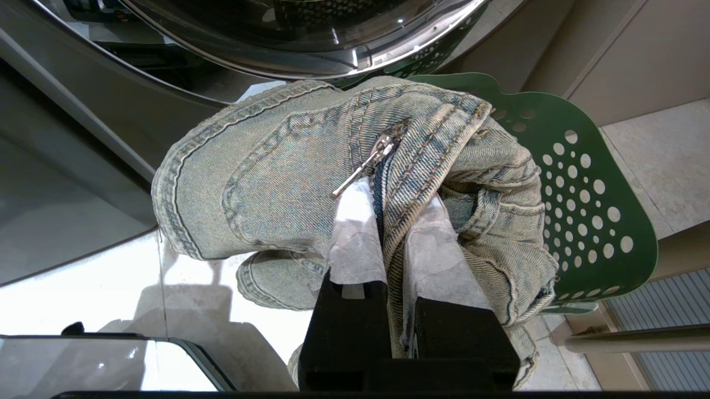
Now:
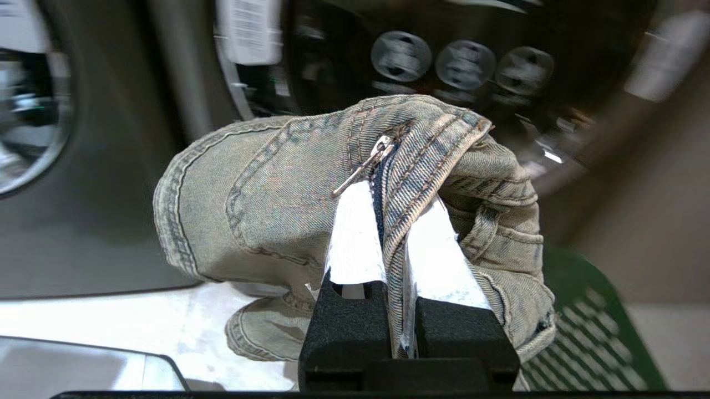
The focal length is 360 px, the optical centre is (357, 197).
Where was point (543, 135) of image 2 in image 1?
out of view
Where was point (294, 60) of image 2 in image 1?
out of view
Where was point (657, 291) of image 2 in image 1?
[641, 108]
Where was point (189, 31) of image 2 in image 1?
out of view
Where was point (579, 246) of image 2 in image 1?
[555, 82]
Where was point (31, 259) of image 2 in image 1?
out of view
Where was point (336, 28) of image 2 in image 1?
out of view
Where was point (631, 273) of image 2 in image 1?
[614, 97]
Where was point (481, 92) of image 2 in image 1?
out of view
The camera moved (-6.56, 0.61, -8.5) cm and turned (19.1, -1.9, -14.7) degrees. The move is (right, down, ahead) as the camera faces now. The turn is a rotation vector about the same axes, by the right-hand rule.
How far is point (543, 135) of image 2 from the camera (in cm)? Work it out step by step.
In image 1: out of view, so can't triangulate
Depth by eye ≈ 49.7 cm
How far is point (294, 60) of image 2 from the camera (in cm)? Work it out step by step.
In image 1: out of view, so can't triangulate
Depth by eye ≈ 38.6 cm
